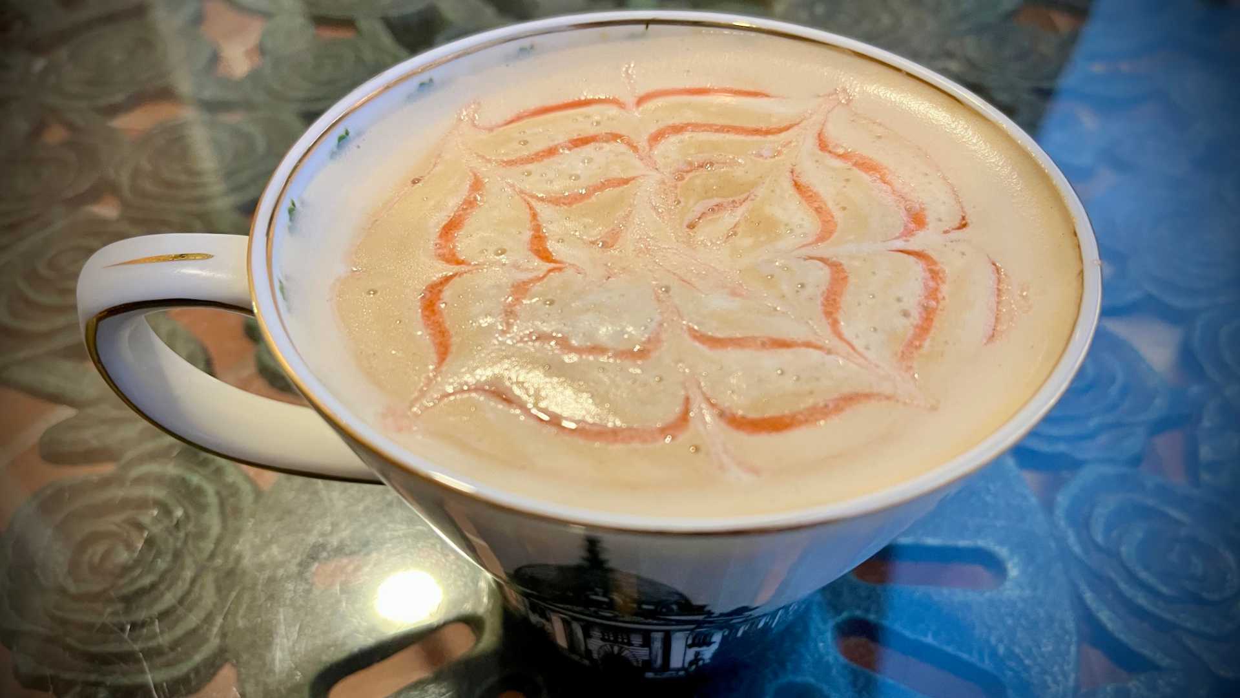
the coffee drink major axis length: 3.3 in
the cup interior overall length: 3.9 in
